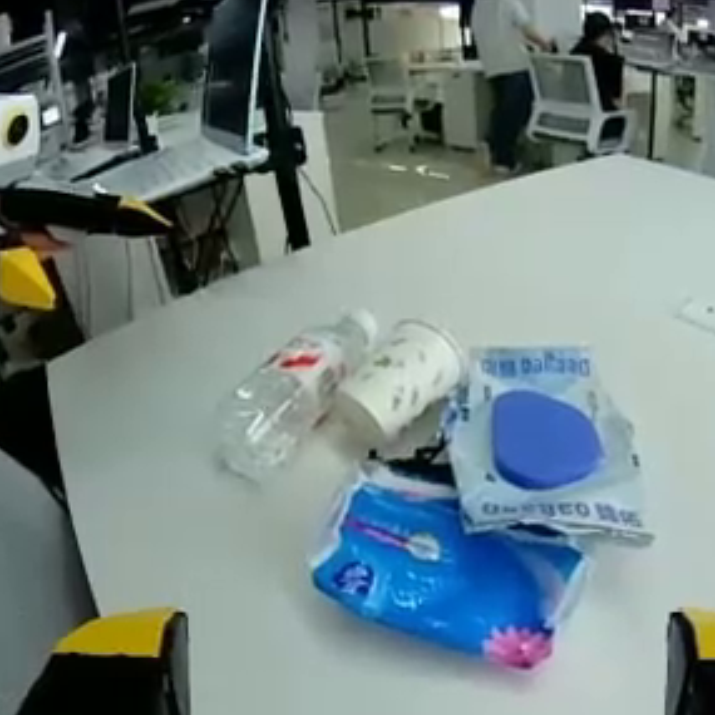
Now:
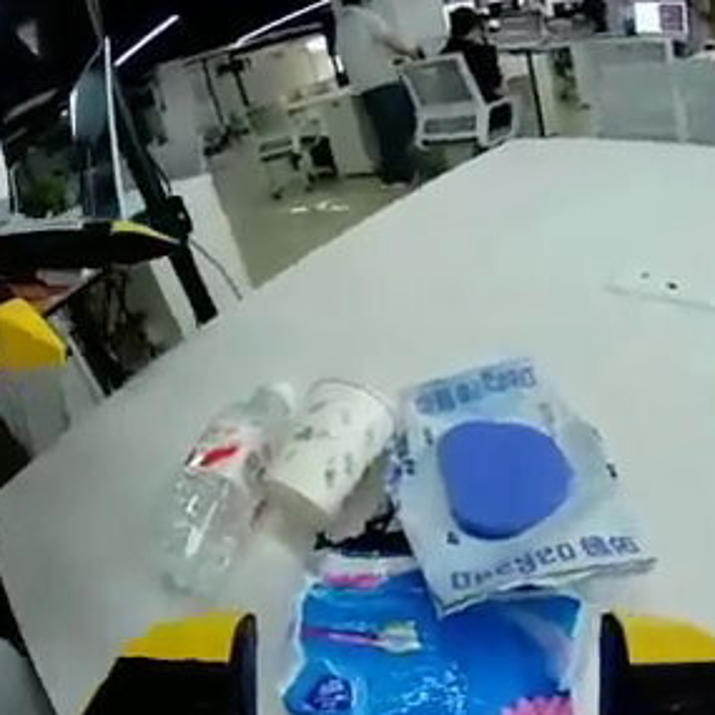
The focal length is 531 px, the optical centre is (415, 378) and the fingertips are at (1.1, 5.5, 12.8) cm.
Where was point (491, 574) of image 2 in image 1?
[516, 509]
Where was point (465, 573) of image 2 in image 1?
[495, 504]
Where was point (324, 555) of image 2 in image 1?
[375, 466]
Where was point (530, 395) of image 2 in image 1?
[582, 382]
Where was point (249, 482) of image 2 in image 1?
[321, 392]
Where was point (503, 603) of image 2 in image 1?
[517, 542]
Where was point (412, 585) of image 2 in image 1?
[447, 508]
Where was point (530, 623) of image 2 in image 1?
[534, 563]
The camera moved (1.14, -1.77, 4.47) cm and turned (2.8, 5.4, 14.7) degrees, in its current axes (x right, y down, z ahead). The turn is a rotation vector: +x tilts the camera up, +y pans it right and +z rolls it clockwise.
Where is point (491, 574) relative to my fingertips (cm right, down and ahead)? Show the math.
In image 1: (516, 509)
Lens distortion: too large to triangulate
Depth: about 21.8 cm
Right of the camera: about 3.3 cm
Down from the camera: about 8.5 cm
From the fingertips = (right, down, depth) - fingertips = (3.3, 8.5, 21.8) - (1.1, 5.5, 12.8) = (2.2, 3.0, 9.0) cm
Between the fingers? no
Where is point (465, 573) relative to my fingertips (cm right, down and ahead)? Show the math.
In image 1: (495, 504)
Lens distortion: too large to triangulate
Depth: about 22.6 cm
Right of the camera: about 2.2 cm
Down from the camera: about 8.7 cm
From the fingertips = (right, down, depth) - fingertips = (2.2, 8.7, 22.6) - (1.1, 5.5, 12.8) = (1.1, 3.2, 9.8) cm
Between the fingers? no
